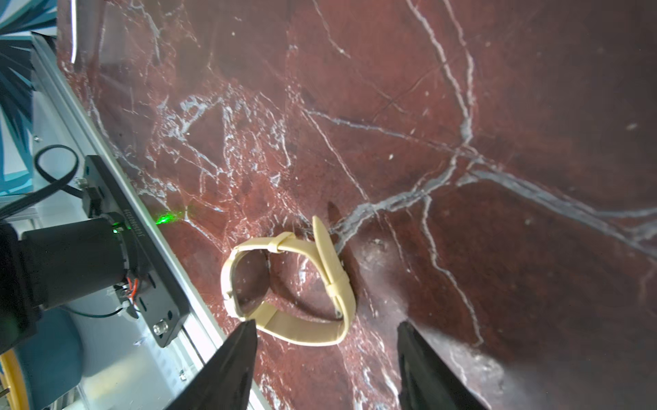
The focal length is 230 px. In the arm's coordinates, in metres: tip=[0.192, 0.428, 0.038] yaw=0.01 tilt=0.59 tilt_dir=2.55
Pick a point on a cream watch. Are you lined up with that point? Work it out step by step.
Cream watch: at (332, 269)
Going straight down, the gripper lands at: (339, 314)
Gap right in the picture ≈ -0.004 m
Gap up in the picture ≈ 0.020 m
Picture right, in the arm's axes = (cos(yaw), sin(yaw)) = (cos(0.01), sin(0.01)) = (1.000, 0.010)
Picture up, in the arm's axes = (-sin(yaw), cos(yaw)) = (-0.010, 1.000)
Move = gap right × picture right + gap up × picture up = -0.004 × (1.000, 0.010) + 0.020 × (-0.010, 1.000) = (-0.004, 0.020) m
Goal = tip + move = (0.192, 0.428) + (-0.004, 0.020) = (0.188, 0.448) m
Distance to move = √((-0.004)² + 0.020²) = 0.02040 m
Lined up (within 0.02 m)? 0.02040 ≥ 0.02, so no
